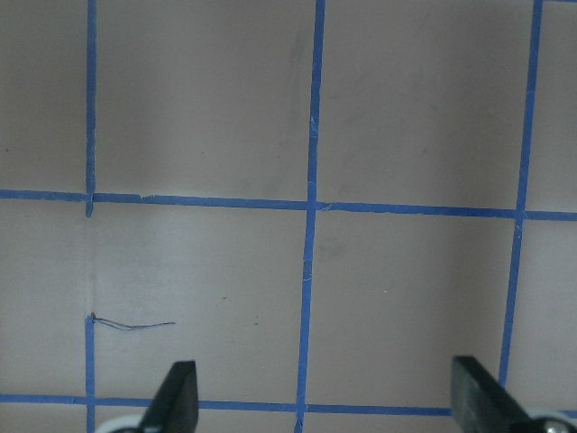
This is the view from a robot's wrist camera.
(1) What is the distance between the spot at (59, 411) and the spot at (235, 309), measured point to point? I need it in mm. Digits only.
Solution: 244
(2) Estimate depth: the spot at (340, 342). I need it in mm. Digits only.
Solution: 492
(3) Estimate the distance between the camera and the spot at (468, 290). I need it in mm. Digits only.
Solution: 487
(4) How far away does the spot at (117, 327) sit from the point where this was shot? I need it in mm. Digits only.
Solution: 484
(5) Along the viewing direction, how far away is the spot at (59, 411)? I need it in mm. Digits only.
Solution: 493
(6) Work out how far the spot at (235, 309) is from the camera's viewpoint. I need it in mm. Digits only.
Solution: 485
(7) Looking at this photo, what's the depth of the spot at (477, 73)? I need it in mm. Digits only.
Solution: 459
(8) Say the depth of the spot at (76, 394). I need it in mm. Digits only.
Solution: 492
